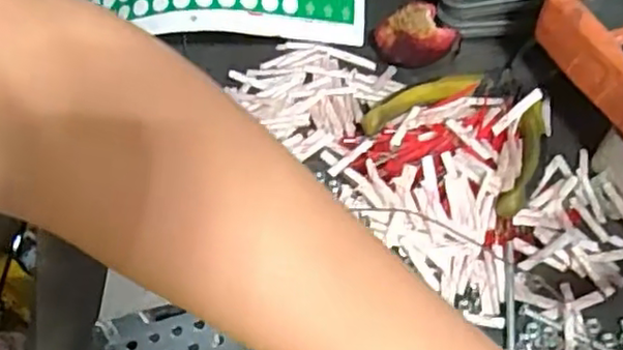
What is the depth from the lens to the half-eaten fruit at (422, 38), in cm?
41.1
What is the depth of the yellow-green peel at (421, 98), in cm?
38.8
